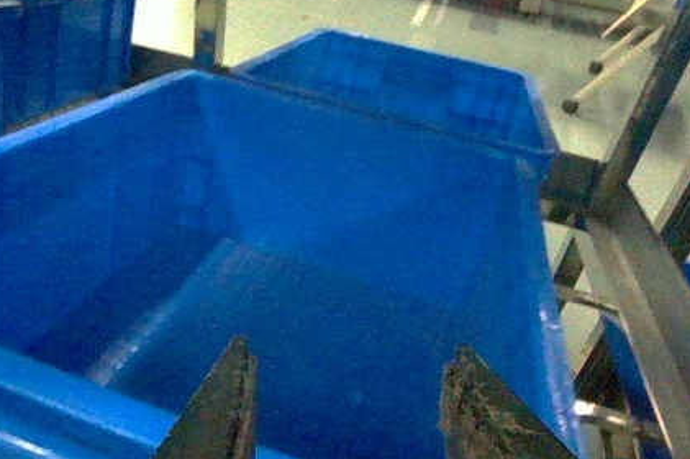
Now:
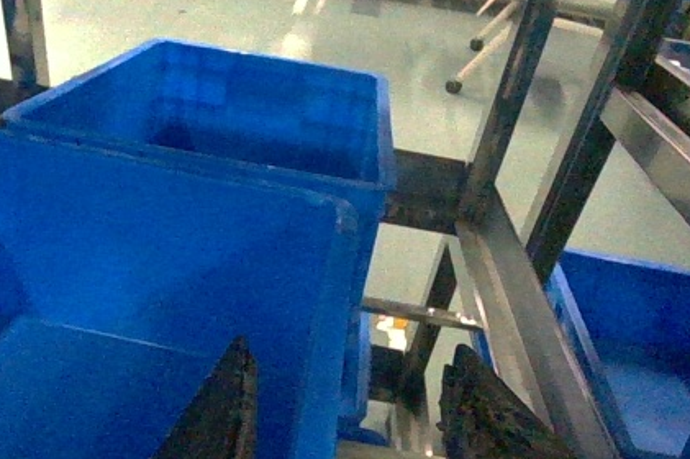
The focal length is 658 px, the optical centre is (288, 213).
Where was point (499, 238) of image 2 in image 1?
[631, 232]
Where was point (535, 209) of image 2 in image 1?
[666, 209]
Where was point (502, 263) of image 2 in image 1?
[634, 254]
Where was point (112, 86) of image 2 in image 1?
[293, 63]
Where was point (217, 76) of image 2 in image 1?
[373, 65]
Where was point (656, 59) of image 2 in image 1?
out of view
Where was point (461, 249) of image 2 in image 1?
[590, 240]
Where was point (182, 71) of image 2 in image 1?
[342, 58]
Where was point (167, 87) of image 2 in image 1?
[328, 71]
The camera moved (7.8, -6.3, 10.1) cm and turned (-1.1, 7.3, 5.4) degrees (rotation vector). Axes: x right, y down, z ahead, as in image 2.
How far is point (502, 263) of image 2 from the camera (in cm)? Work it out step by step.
Match in image 1: (634, 254)
Lens distortion: small
With the camera's turn undone = (634, 254) rotated by (1.1, -7.3, -5.4) degrees = (535, 212)
Disparity in y = 212 − 263 = -51 px
Pixels from centre = 212 − 213 = -1 px
Depth = (focal length × move down − pixels from centre × move ahead) ÷ disparity = (658 × (-6.3) − (-1) × 10.1) ÷ (-51) = (-4145.4 − (-10.1)) ÷ (-51) = -4135.3 ÷ (-51) = 81.1 cm
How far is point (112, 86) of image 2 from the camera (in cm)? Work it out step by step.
Match in image 1: (293, 63)
Lens distortion: small
With the camera's turn undone = (293, 63) rotated by (1.1, -7.3, -5.4) degrees = (194, 52)
Disparity in x = 194 − 112 = 82 px
Pixels from centre = 194 − 288 = -94 px
Depth = (focal length × move right − pixels from centre × move ahead) ÷ disparity = (658 × 7.8 − (-94) × 10.1) ÷ 82 = (5132.4 − (-949.4)) ÷ 82 = 6081.8 ÷ 82 = 74.2 cm
